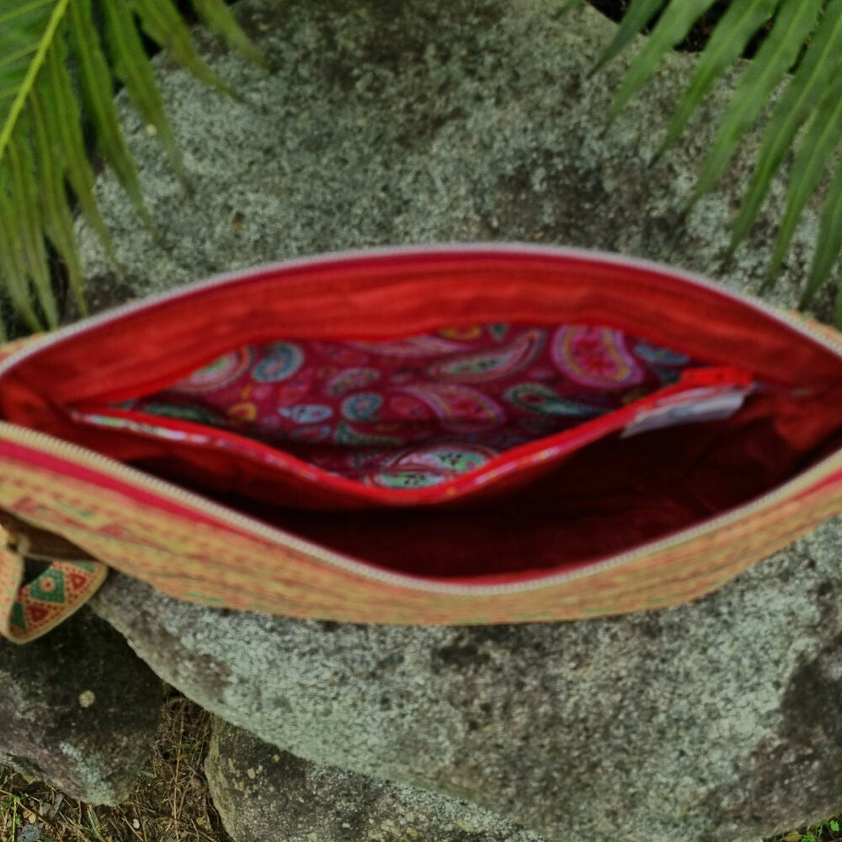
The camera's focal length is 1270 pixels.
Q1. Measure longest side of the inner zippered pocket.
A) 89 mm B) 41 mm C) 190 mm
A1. C) 190 mm

